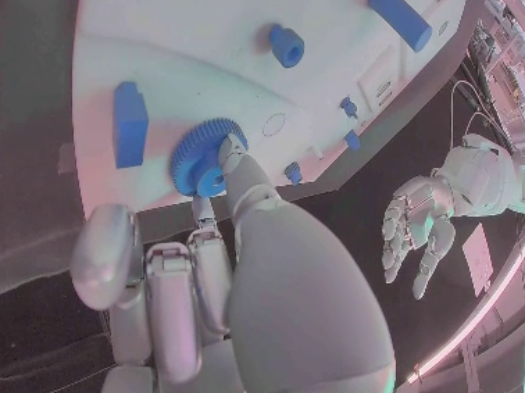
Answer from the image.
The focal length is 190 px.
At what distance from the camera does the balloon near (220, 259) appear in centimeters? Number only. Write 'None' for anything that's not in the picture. None
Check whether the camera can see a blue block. yes
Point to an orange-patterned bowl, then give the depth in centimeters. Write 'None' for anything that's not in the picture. None
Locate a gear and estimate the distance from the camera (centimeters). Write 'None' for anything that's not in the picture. (203, 156), 11.9 centimetres
